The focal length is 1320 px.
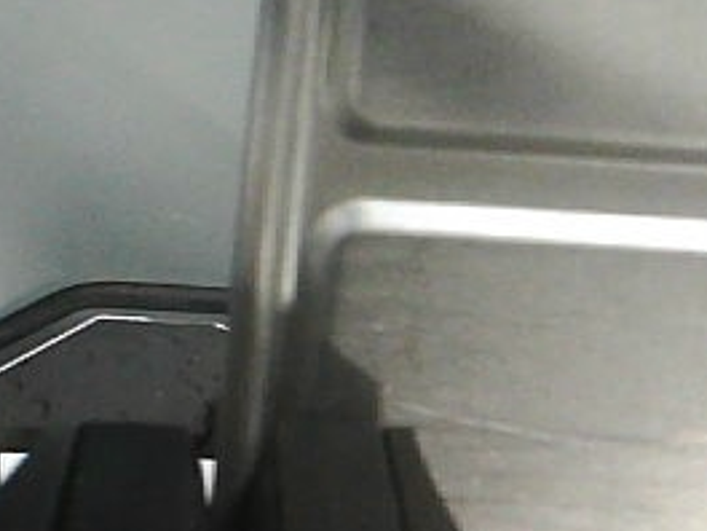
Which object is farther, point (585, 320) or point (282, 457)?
point (585, 320)

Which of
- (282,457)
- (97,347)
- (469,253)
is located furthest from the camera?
(97,347)

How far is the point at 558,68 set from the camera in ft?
0.417

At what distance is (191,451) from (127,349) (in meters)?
0.750

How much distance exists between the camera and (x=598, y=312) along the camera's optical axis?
131mm

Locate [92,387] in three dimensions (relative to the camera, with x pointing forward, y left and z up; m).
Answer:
(0.840, 0.168, -0.079)

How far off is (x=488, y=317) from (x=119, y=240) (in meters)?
0.884

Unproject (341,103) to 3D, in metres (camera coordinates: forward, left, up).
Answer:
(0.134, 0.001, 0.017)

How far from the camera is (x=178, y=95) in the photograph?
3.352 feet

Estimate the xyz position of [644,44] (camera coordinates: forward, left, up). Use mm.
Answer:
(128, -27, 21)

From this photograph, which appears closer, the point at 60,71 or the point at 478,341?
the point at 478,341

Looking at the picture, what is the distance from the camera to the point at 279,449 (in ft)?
0.358

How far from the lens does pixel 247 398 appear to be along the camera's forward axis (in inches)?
5.02

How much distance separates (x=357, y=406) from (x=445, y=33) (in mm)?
37

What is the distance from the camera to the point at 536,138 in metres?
0.128

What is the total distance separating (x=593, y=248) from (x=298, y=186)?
0.029m

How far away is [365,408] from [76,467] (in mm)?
34

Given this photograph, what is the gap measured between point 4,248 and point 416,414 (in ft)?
2.731

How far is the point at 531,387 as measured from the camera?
0.435ft

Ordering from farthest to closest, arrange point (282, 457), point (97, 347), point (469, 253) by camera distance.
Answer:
point (97, 347) → point (469, 253) → point (282, 457)

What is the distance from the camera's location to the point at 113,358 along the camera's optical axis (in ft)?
2.764

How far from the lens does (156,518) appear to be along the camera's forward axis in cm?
10.0
